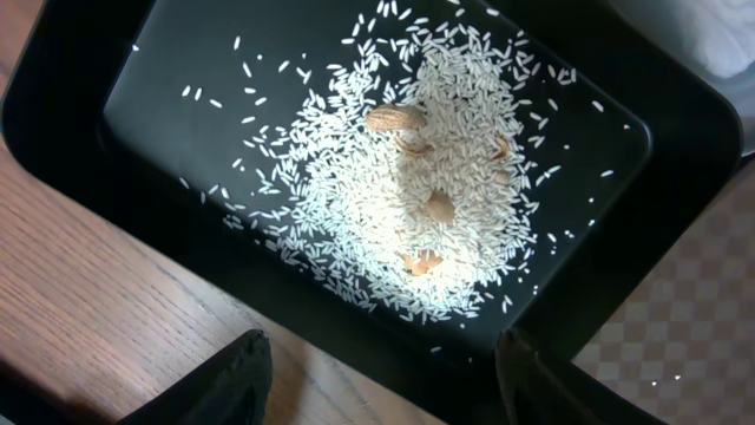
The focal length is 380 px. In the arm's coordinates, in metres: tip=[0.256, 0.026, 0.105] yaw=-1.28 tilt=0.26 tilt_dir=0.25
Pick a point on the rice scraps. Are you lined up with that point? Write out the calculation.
Rice scraps: pixel (401, 202)
Spot straight below the gripper: (376, 235)
Error right in the image ≈ 0.013 m
Error up in the image ≈ 0.018 m
Image right, in the arm's axes = (cos(yaw), sin(yaw)) = (cos(-1.28), sin(-1.28)) = (0.287, -0.958)
Image up, in the arm's axes = (-sin(yaw), cos(yaw)) = (0.958, 0.287)
Move = error right * image right + error up * image up = 0.013 * (0.287, -0.958) + 0.018 * (0.958, 0.287) = (0.021, -0.007) m
Goal = tip + move = (0.256, 0.026) + (0.021, -0.007) = (0.277, 0.019) m
Distance to move = sqrt(0.021^2 + (-0.007)^2) = 0.022 m
Lined up (within 0.02 m)? 0.022 >= 0.02, so no
